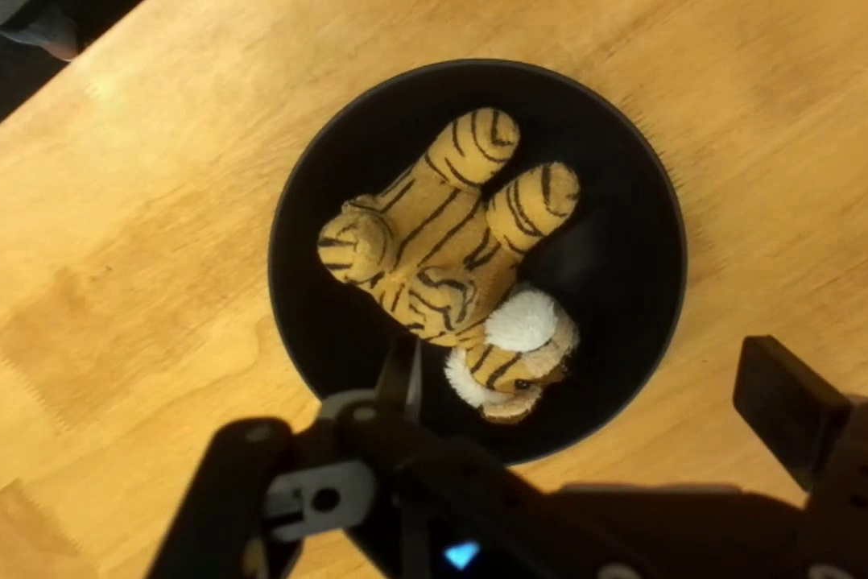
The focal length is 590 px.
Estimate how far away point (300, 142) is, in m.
0.298
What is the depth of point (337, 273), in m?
0.230
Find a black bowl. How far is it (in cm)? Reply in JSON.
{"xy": [609, 263], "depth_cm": 28.5}
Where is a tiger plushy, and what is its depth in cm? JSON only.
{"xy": [426, 246], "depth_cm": 25.9}
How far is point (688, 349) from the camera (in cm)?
31.6
